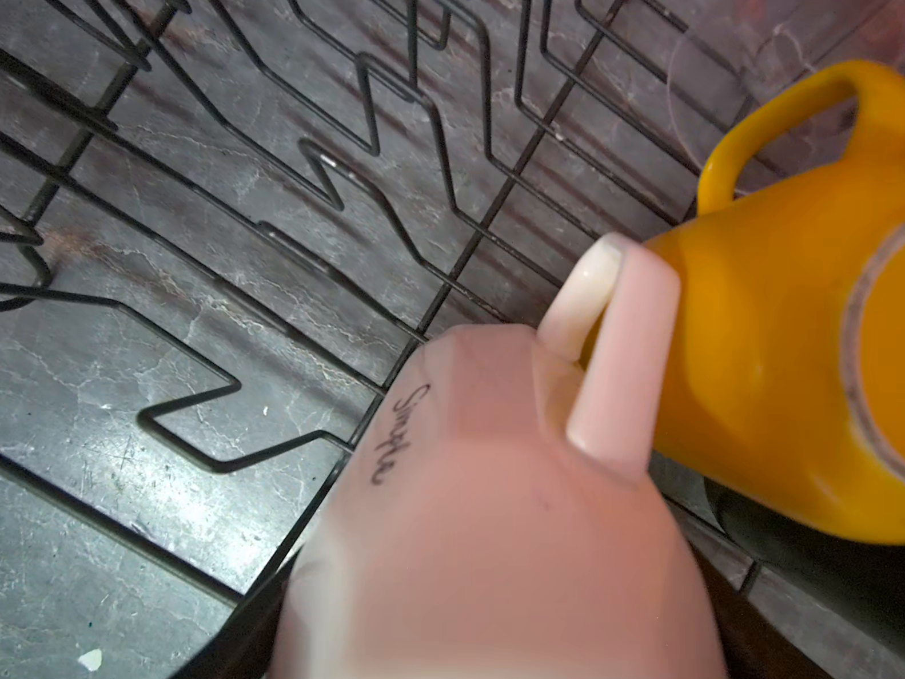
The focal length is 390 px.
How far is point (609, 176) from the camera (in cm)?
19.1
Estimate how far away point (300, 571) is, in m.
0.07
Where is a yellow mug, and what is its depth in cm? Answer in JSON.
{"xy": [777, 368], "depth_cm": 7.9}
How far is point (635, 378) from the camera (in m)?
0.07
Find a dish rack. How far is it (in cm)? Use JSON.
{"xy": [235, 385], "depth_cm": 17.5}
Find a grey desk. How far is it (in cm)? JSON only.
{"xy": [34, 594], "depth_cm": 16.5}
